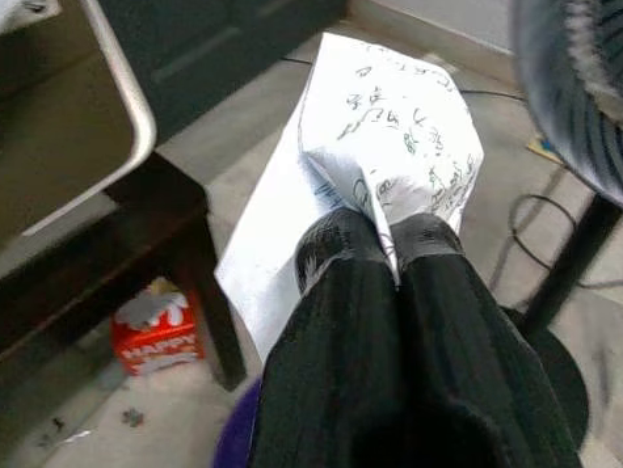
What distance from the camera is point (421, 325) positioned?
6.6 cm

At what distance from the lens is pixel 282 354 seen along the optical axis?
0.215 feet

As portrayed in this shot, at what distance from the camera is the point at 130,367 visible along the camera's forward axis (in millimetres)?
834

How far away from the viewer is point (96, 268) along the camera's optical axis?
0.44 metres

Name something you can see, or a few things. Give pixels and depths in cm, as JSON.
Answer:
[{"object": "paper", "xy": [365, 159], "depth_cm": 9.2}]

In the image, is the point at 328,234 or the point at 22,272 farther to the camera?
the point at 22,272

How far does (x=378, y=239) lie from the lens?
0.08m

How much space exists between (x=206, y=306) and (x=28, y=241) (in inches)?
10.33

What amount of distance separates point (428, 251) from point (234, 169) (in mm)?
1023

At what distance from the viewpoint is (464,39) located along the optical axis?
122.0cm

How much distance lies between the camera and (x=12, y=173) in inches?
12.79

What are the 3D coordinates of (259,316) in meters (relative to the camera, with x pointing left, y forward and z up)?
(0.011, 0.113, -0.017)

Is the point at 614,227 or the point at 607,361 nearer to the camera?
the point at 614,227

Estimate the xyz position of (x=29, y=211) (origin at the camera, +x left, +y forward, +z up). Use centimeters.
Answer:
(18.2, 35.0, 1.5)

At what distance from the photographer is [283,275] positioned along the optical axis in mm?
110

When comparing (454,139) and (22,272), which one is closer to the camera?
(454,139)

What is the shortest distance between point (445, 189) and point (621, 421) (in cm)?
85.4

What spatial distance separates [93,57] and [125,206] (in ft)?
0.51
